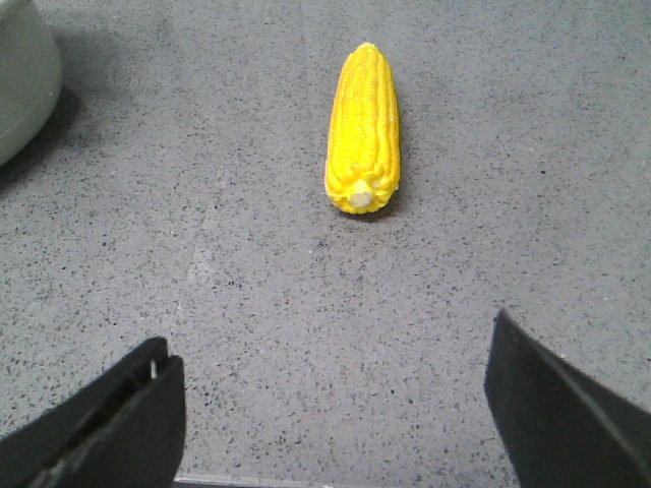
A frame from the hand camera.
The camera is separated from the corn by 31 centimeters.
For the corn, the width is 5 centimeters.
